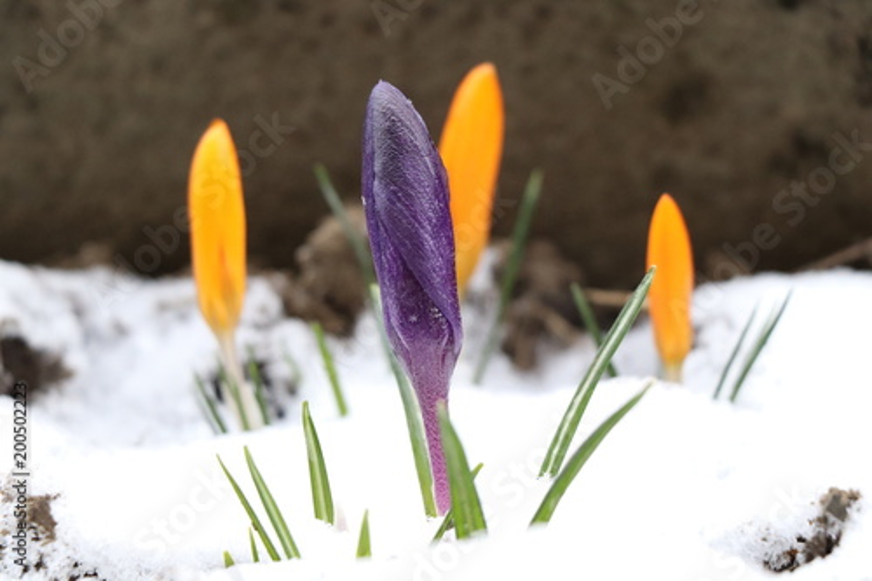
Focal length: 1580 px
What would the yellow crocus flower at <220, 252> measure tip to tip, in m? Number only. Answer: 0.052
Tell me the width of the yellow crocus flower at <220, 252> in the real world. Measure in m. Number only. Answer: 0.009
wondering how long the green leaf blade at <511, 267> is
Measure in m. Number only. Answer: 0.046
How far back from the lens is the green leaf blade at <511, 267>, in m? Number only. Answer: 0.328
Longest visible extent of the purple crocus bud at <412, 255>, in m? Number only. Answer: 0.060
